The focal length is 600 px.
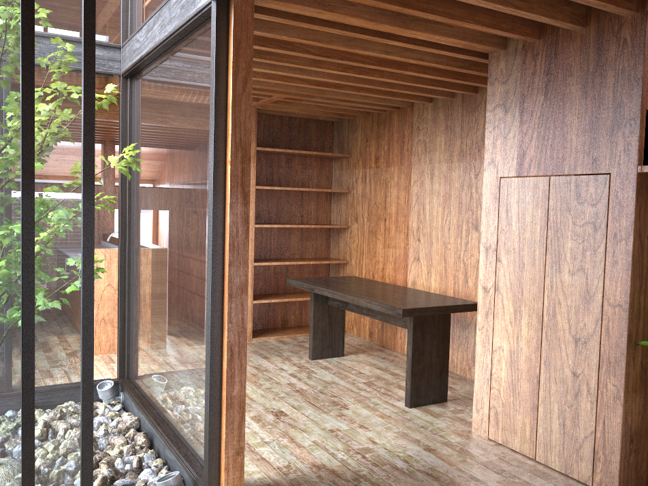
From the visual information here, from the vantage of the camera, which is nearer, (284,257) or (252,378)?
(252,378)

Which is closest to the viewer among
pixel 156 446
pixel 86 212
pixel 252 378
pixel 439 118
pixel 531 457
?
pixel 86 212

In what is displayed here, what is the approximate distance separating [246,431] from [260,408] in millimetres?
430

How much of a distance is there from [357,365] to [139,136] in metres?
2.58

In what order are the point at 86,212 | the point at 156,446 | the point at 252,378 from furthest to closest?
the point at 252,378 → the point at 156,446 → the point at 86,212

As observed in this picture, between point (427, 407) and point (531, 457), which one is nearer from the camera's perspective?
point (531, 457)

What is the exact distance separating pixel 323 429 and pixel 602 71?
2517 millimetres

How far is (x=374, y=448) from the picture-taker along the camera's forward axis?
11.2ft

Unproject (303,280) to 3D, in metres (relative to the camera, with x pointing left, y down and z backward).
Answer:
(0.17, 0.32, -5.25)

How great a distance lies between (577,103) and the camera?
3.06m

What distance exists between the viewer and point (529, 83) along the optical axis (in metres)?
3.33

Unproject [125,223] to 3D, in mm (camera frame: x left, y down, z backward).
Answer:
(1483, -145, -4515)

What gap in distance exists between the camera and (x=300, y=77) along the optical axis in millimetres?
4646

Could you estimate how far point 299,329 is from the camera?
654 cm

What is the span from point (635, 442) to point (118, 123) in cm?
506

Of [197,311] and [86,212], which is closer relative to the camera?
[86,212]

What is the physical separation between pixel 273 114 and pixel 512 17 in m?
3.46

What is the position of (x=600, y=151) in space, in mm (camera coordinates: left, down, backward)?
(-1354, -448, -2950)

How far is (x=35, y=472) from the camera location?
2459 millimetres

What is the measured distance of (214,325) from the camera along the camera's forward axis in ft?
9.09

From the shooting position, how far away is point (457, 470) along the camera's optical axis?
3.16m

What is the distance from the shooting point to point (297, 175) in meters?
6.57

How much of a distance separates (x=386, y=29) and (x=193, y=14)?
38.8 inches
